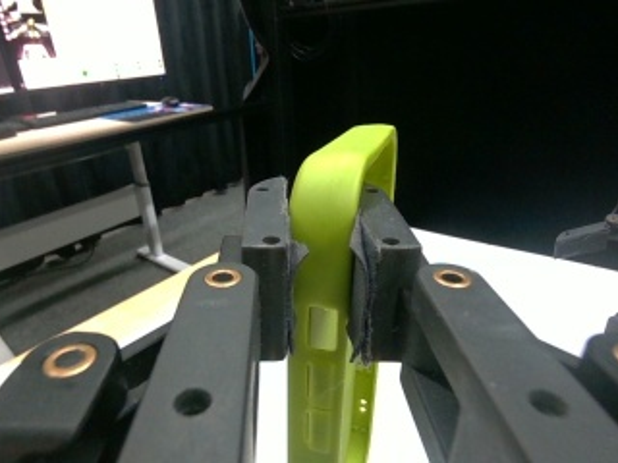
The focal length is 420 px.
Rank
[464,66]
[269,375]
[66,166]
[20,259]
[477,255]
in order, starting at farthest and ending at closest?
[66,166] → [20,259] → [464,66] → [477,255] → [269,375]

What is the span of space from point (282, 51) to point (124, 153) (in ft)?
3.516

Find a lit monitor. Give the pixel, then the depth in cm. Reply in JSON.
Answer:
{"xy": [78, 39], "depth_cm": 150.5}

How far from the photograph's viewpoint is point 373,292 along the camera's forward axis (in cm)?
8.7

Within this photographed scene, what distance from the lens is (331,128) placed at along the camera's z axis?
1.494 m

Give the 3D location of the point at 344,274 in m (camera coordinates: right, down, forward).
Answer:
(0.008, 0.010, 0.098)

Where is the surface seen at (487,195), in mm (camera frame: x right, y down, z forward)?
(491, -98, 1184)

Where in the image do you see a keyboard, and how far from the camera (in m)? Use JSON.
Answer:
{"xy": [84, 114], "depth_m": 1.452}

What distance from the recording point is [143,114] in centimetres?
144.6

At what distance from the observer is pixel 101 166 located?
6.563 ft

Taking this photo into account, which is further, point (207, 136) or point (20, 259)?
point (207, 136)

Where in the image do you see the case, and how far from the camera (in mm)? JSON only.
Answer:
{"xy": [331, 290], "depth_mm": 99}

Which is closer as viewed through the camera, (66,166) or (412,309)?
(412,309)

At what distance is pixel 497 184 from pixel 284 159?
761 mm

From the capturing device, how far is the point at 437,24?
44.62 inches

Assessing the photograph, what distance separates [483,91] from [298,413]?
115.9 centimetres

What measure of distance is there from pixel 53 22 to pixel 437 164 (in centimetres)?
141.2

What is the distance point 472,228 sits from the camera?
49.02 inches

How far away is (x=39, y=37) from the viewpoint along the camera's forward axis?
4.641ft

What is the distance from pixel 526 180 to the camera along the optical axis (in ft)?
3.605
